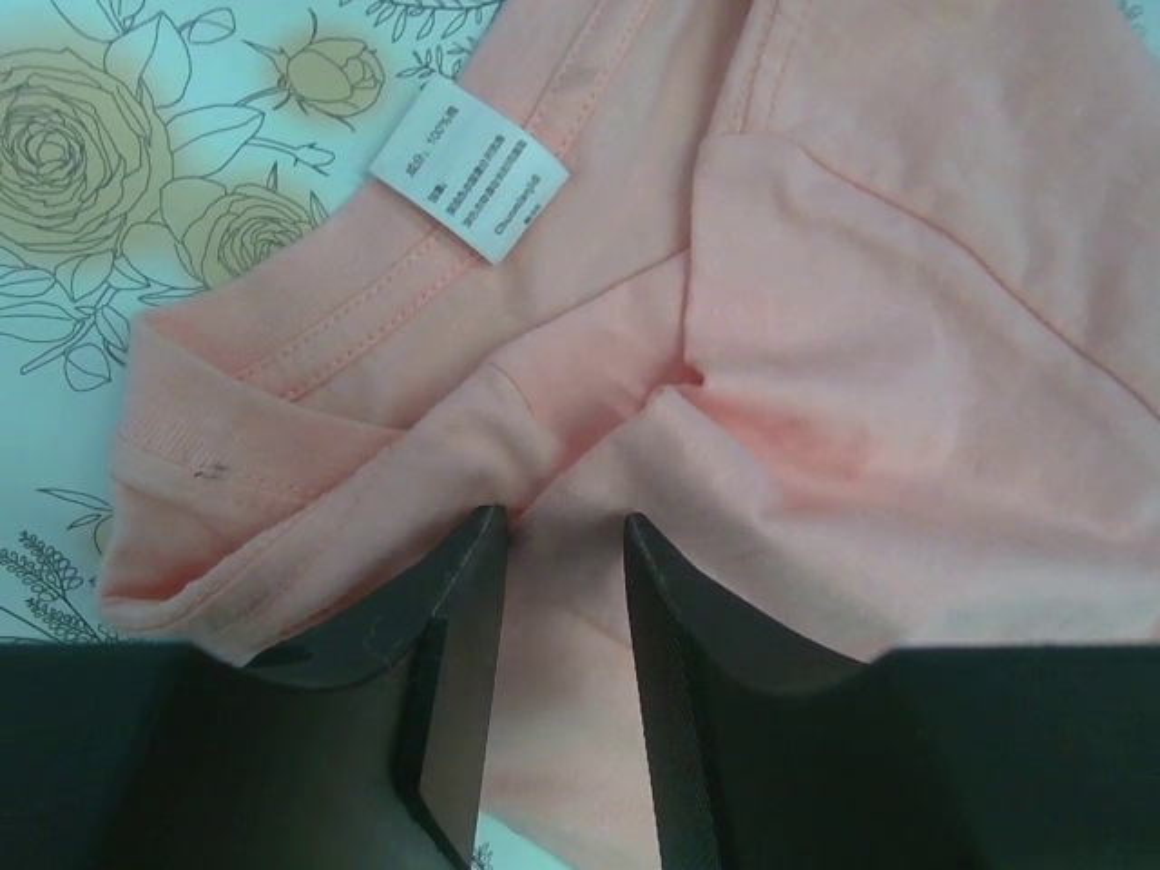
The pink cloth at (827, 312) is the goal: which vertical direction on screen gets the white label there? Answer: down
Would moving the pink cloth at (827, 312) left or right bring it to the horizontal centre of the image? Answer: left
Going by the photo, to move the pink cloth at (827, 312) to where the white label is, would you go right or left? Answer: left
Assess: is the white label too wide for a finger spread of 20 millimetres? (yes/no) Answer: yes
